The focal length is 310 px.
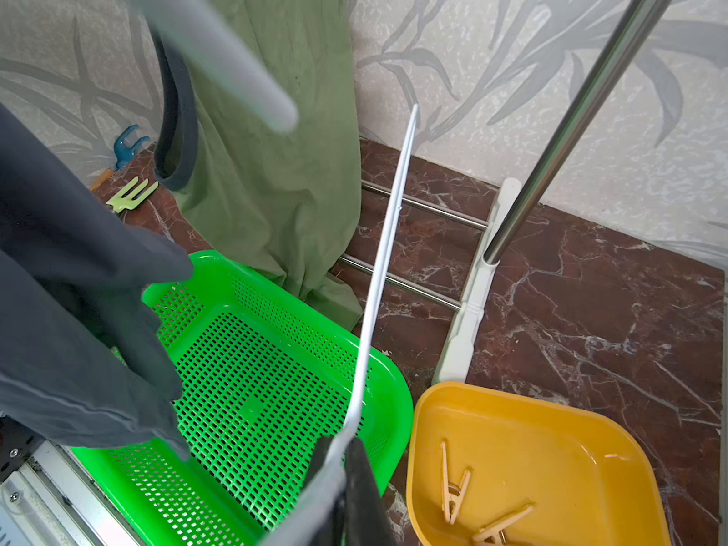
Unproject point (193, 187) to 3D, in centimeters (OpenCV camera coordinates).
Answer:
(-18.1, -8.4, 30.9)

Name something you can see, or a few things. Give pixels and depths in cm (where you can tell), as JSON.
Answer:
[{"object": "bare white wire hanger", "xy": [379, 292]}, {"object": "yellow tray", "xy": [549, 449], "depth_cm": 40.3}]

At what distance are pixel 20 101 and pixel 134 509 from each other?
2.306ft

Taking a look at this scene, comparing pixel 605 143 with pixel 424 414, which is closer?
pixel 424 414

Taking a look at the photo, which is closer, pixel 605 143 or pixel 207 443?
pixel 207 443

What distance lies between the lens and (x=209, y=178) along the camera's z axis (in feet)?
1.056

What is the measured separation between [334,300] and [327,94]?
0.285 metres

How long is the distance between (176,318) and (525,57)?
2.129 feet

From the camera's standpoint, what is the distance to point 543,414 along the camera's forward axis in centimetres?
38.5

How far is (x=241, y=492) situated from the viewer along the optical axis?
14.46 inches

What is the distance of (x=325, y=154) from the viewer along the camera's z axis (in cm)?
48.1

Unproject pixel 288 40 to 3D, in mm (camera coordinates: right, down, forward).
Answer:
(-93, -260, 364)

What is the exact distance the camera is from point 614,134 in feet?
1.705

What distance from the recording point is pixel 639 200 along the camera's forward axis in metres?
0.568

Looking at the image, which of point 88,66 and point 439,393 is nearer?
point 439,393

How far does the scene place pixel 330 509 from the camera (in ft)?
0.218

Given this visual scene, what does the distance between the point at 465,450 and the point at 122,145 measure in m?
0.912

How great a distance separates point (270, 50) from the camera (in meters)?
0.346
